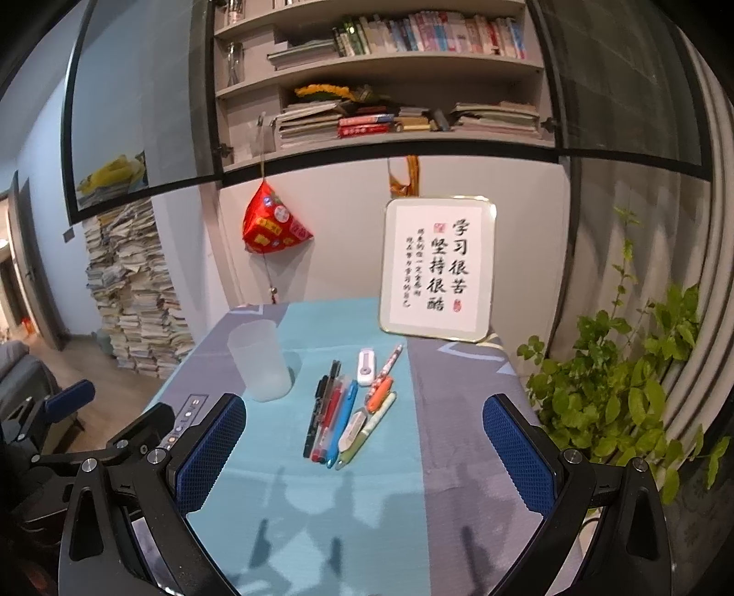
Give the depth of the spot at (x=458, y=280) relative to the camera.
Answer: 17.5 inches from the camera.
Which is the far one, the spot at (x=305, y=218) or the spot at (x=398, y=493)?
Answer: I'd go with the spot at (x=305, y=218).
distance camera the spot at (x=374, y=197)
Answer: Roughly 27.9 inches from the viewpoint.
